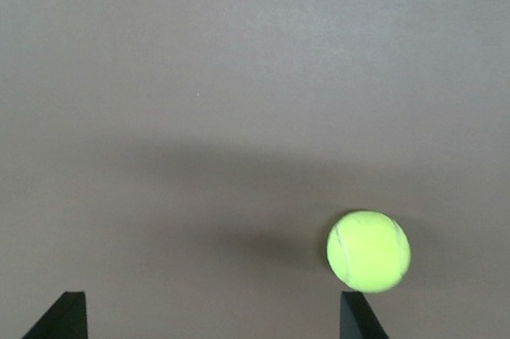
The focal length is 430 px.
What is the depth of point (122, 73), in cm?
38.5
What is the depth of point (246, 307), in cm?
39.8
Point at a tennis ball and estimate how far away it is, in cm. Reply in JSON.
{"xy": [367, 245], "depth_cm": 33.1}
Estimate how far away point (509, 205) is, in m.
0.36
